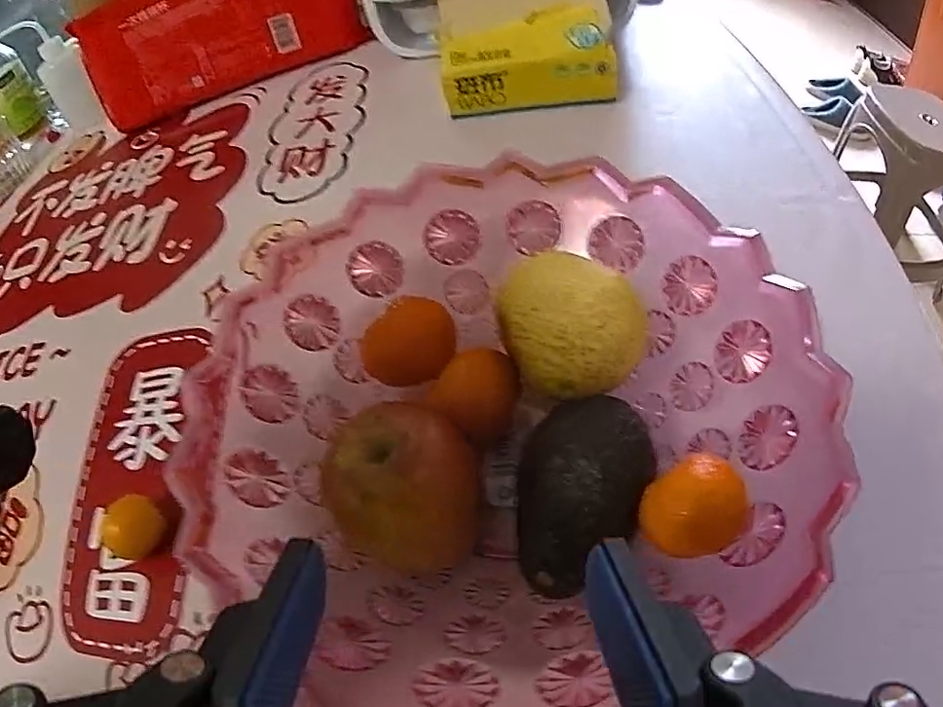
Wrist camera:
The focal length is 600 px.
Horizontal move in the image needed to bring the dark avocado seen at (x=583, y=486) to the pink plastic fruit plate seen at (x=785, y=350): right.
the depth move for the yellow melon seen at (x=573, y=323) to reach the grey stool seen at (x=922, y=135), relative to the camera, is farther
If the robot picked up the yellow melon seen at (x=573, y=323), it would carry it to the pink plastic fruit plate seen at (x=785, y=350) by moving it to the right in the frame.
